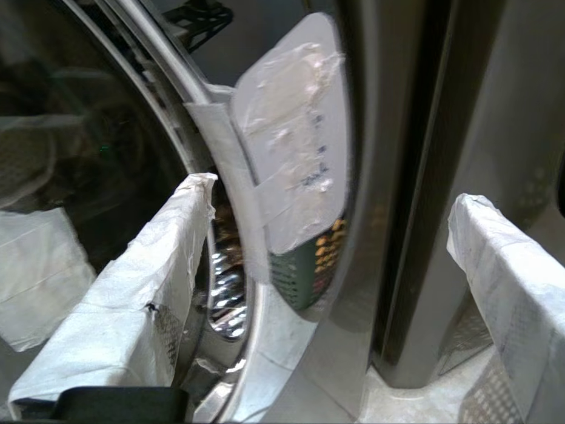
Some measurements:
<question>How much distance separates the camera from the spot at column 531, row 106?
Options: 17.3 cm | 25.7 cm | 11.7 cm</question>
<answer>25.7 cm</answer>
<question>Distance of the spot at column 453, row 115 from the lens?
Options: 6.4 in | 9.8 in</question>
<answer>9.8 in</answer>
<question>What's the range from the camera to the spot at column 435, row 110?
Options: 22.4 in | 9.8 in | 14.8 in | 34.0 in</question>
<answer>9.8 in</answer>
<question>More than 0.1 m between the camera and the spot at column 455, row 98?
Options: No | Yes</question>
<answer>Yes</answer>
